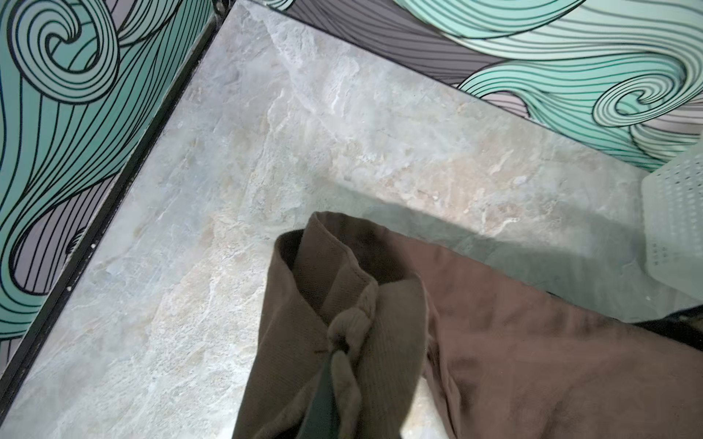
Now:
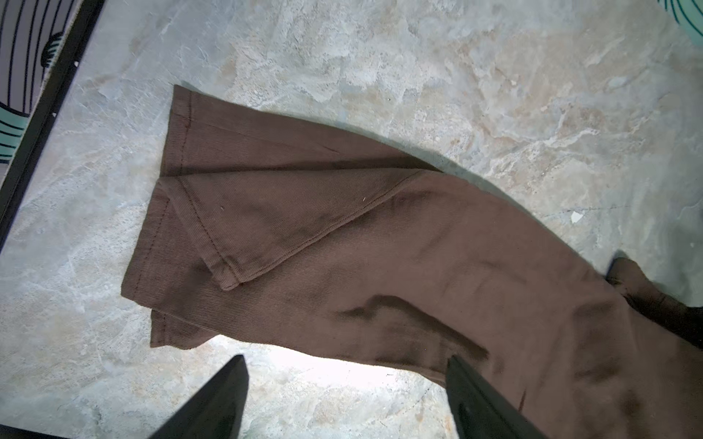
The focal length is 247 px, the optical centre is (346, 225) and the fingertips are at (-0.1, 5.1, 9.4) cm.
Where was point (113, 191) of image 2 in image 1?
[106, 350]
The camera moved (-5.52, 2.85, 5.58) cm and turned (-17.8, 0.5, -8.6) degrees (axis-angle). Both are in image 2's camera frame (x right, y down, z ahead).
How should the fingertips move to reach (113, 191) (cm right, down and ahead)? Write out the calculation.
Same point in image 1: (106, 350)
Lens distortion: small, but non-square pixels can throw off triangulation
Depth ≈ 21.6 cm
Right of the camera = (x − centre x) × depth ÷ focal length = (113 − 346) × 21.6 ÷ 247 = -20.4 cm
Down from the camera = (y − centre y) × depth ÷ focal length = (191 − 225) × 21.6 ÷ 247 = -3.0 cm
Offset = (right, down, depth) − fingertips = (-20.4, -3.0, 21.6) − (-0.1, 5.1, 9.4) = (-20.3, -8.1, 12.2) cm
Between the fingers? no
